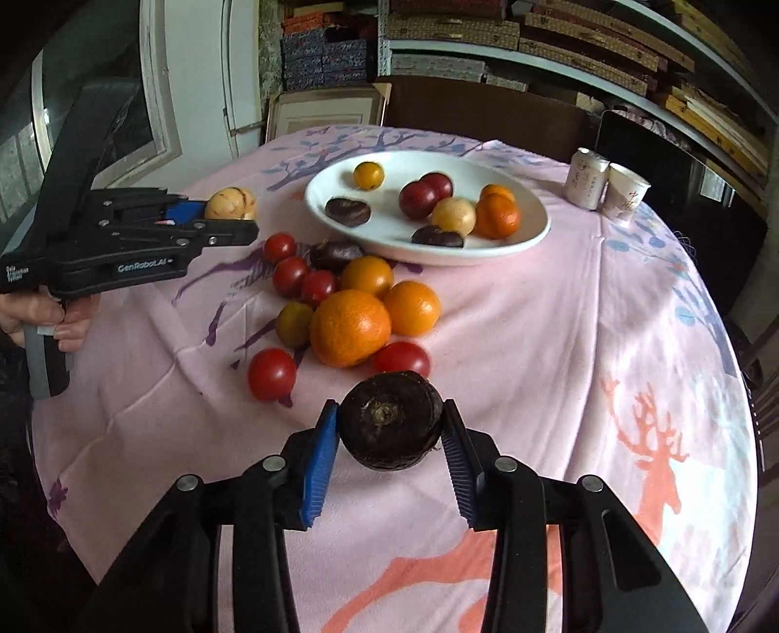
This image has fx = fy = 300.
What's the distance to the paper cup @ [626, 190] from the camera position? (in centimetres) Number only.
30.3
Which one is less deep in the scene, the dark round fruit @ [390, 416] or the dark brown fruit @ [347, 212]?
dark round fruit
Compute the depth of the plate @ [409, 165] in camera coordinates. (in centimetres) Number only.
36.6
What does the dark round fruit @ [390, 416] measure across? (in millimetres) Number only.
40
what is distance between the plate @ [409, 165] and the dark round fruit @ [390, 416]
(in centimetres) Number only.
36.6
